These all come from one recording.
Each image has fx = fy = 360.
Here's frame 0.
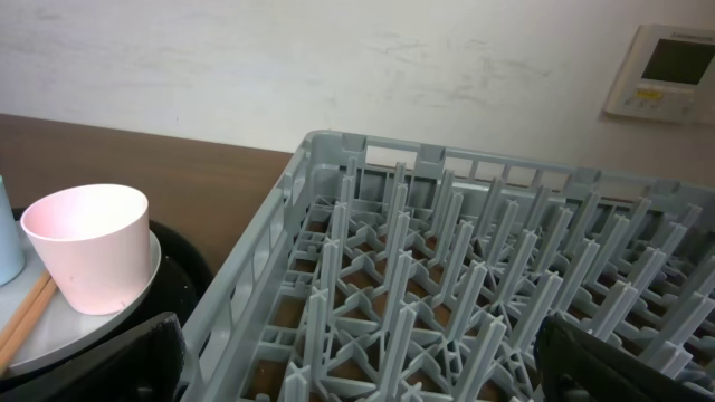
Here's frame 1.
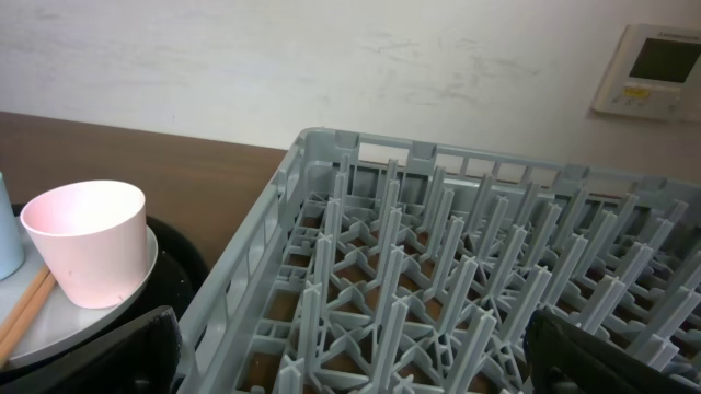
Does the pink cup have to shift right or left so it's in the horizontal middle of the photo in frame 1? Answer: right
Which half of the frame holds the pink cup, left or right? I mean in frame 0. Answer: left
